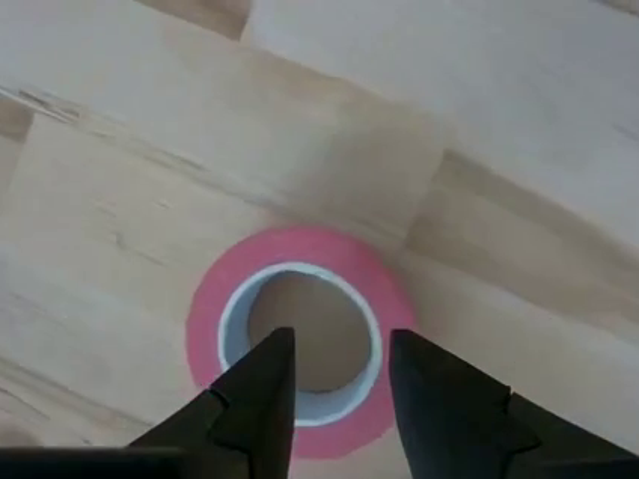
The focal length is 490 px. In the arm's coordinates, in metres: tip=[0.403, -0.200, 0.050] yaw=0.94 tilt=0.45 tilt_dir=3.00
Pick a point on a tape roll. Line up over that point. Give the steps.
Tape roll: at (344, 416)
Where the gripper would land: (364, 344)
Error right in the image ≈ -0.003 m
Error up in the image ≈ -0.016 m
Image right, in the arm's axes = (cos(yaw), sin(yaw)) = (cos(0.94), sin(0.94)) = (0.590, 0.808)
Image up, in the arm's axes = (-sin(yaw), cos(yaw)) = (-0.808, 0.590)
Move = error right × image right + error up × image up = -0.003 × (0.590, 0.808) + (-0.016) × (-0.808, 0.590) = (0.011, -0.012) m
Goal = tip + move = (0.403, -0.200) + (0.011, -0.012) = (0.414, -0.212) m
Length of the move = √(0.011² + (-0.012)²) = 0.016 m
Lined up already (within 0.02 m)? 0.016 < 0.02, so yes
